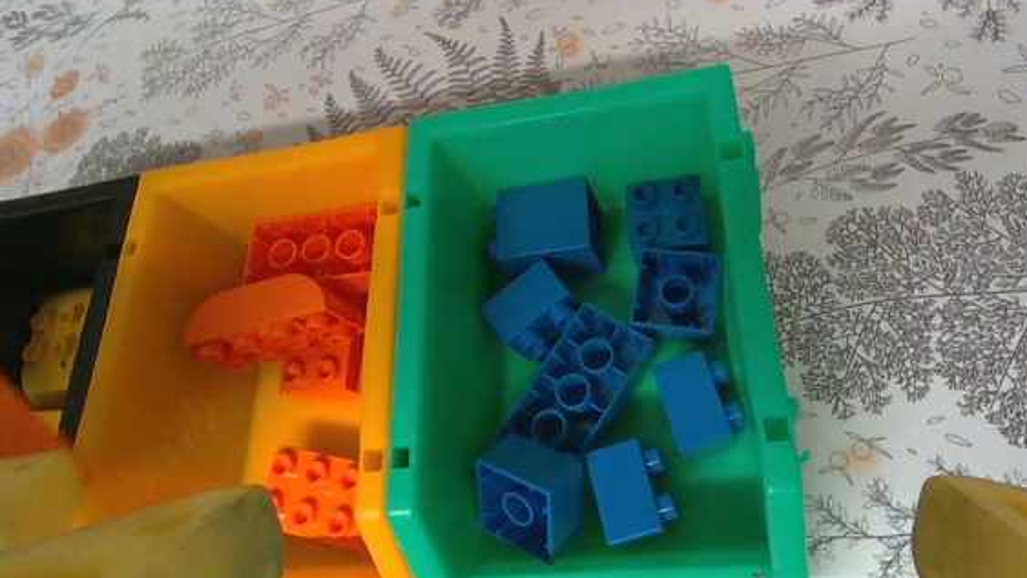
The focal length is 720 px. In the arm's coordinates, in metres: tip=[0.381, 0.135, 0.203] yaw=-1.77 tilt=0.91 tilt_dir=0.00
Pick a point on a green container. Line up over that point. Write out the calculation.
Green container: at (723, 573)
Going straight down, the gripper lands at: (717, 552)
Error right in the picture ≈ 0.002 m
Error up in the picture ≈ -0.006 m
Picture right, in the arm's axes = (cos(yaw), sin(yaw)) = (cos(-1.77), sin(-1.77)) = (-0.198, -0.980)
Picture up, in the arm's axes = (-sin(yaw), cos(yaw)) = (0.980, -0.198)
Move = error right * picture right + error up * picture up = 0.002 * (-0.198, -0.980) + (-0.006) * (0.980, -0.198) = (-0.006, -0.001) m
Goal = tip + move = (0.381, 0.135) + (-0.006, -0.001) = (0.375, 0.134) m
Length of the move = sqrt((-0.006)^2 + (-0.001)^2) = 0.006 m
Lined up already (within 0.02 m)? 0.006 < 0.02, so yes
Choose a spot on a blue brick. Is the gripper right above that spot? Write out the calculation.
Blue brick: at (633, 513)
Going straight down, the gripper lands at: (717, 552)
Error right in the picture ≈ -0.027 m
Error up in the picture ≈ 0.013 m
Picture right, in the arm's axes = (cos(yaw), sin(yaw)) = (cos(-1.77), sin(-1.77)) = (-0.198, -0.980)
Picture up, in the arm's axes = (-sin(yaw), cos(yaw)) = (0.980, -0.198)
Move = error right * picture right + error up * picture up = -0.027 * (-0.198, -0.980) + 0.013 * (0.980, -0.198) = (0.018, 0.024) m
Goal = tip + move = (0.381, 0.135) + (0.018, 0.024) = (0.399, 0.159) m
Length of the move = sqrt(0.018^2 + 0.024^2) = 0.030 m
Lined up (within 0.02 m)? 0.030 >= 0.02, so no
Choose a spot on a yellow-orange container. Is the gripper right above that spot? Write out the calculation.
Yellow-orange container: at (176, 425)
Going straight down, the gripper lands at: (717, 552)
Error right in the picture ≈ -0.205 m
Error up in the picture ≈ 0.050 m
Picture right, in the arm's axes = (cos(yaw), sin(yaw)) = (cos(-1.77), sin(-1.77)) = (-0.198, -0.980)
Picture up, in the arm's axes = (-sin(yaw), cos(yaw)) = (0.980, -0.198)
Move = error right * picture right + error up * picture up = -0.205 * (-0.198, -0.980) + 0.050 * (0.980, -0.198) = (0.090, 0.191) m
Goal = tip + move = (0.381, 0.135) + (0.090, 0.191) = (0.471, 0.326) m
Length of the move = sqrt(0.090^2 + 0.191^2) = 0.211 m
Lined up (within 0.02 m)? 0.211 >= 0.02, so no
